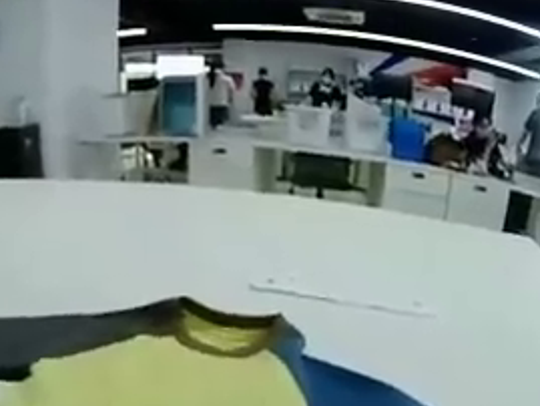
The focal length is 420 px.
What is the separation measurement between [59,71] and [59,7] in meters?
0.493

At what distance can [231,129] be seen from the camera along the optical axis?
118.89 inches

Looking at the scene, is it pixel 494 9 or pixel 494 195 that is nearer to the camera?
pixel 494 195

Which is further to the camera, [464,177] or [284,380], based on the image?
[464,177]

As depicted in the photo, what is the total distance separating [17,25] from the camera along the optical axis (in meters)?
2.462

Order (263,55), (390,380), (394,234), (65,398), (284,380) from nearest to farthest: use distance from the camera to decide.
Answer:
(65,398) → (284,380) → (390,380) → (394,234) → (263,55)

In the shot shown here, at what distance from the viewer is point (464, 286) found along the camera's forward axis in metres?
0.709

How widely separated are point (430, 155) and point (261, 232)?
1929 mm

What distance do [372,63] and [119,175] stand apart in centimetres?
522.1

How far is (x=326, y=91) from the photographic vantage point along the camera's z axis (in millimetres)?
6295

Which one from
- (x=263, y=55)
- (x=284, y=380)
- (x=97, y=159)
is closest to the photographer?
(x=284, y=380)

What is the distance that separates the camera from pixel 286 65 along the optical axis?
6.736 metres

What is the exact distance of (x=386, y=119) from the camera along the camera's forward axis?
2.508 meters

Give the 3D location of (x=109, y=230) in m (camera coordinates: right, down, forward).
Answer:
(-0.327, 0.049, 0.827)

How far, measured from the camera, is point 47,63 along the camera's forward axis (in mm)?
2520

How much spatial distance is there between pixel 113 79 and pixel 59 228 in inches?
114.25

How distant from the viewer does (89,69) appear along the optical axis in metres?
3.004

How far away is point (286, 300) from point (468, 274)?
413 millimetres

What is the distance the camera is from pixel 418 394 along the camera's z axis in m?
0.406

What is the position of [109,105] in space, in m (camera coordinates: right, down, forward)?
(-1.023, -0.682, 2.637)

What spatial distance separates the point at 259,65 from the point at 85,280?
21.648 ft

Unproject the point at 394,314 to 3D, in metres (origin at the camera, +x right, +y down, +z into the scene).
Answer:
(0.184, 0.152, 0.583)

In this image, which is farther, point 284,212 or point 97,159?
point 97,159
